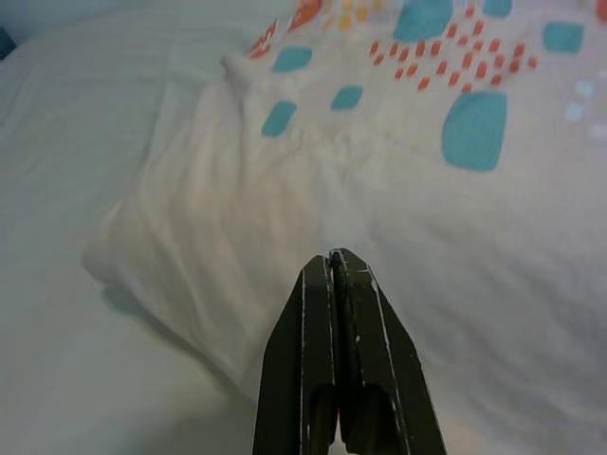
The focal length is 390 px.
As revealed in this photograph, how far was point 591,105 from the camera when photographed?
145 millimetres

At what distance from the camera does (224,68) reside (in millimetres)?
253

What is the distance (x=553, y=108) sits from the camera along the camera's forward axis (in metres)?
0.147

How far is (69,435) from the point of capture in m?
0.248

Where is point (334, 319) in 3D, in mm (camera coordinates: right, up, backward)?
(6, -19, -78)

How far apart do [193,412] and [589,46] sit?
10.72 inches

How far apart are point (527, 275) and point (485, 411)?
5.1cm

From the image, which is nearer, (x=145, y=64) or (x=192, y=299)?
(x=192, y=299)

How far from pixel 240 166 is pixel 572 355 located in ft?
0.486

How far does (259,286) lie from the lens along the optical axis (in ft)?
0.535

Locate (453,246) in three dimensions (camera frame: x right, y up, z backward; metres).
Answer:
(0.052, -0.007, -0.137)

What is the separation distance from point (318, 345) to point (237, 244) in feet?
0.336

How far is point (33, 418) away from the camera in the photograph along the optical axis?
0.855 feet

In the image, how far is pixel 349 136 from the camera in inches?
6.49

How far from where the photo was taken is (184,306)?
0.618 ft

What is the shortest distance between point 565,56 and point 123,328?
30.8 centimetres

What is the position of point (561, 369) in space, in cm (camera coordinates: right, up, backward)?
(8.4, -4.7, -12.8)

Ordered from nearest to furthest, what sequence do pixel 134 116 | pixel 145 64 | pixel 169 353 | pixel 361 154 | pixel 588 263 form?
pixel 588 263 → pixel 361 154 → pixel 169 353 → pixel 134 116 → pixel 145 64

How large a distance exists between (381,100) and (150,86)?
45.1 centimetres

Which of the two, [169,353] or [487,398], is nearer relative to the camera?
[487,398]

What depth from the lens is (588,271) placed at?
0.409 ft

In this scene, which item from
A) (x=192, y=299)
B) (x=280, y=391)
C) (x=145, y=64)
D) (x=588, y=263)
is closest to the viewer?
(x=280, y=391)

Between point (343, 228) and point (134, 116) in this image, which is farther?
point (134, 116)
